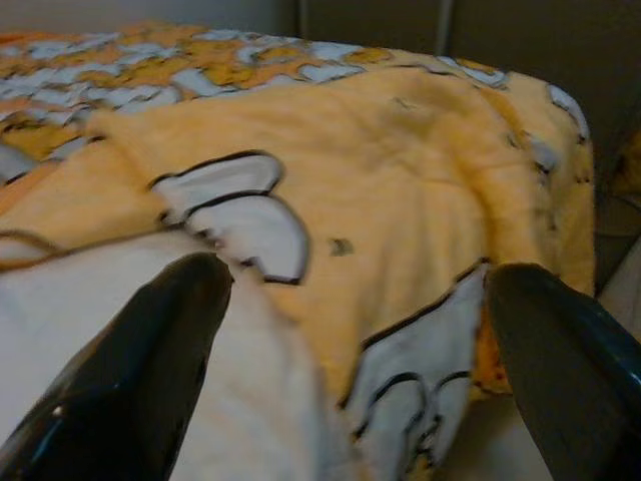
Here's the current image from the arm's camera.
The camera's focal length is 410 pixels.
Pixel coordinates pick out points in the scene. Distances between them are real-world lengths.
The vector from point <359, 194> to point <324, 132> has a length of 7.9 cm.
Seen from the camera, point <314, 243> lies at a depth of 31.9 cm.
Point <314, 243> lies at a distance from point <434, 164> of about 19.0 cm.
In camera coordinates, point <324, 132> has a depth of 40.3 cm.
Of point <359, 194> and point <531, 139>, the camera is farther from point <531, 139>.
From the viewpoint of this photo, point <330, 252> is 31.4 cm away.
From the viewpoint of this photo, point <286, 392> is 26.1 cm away.
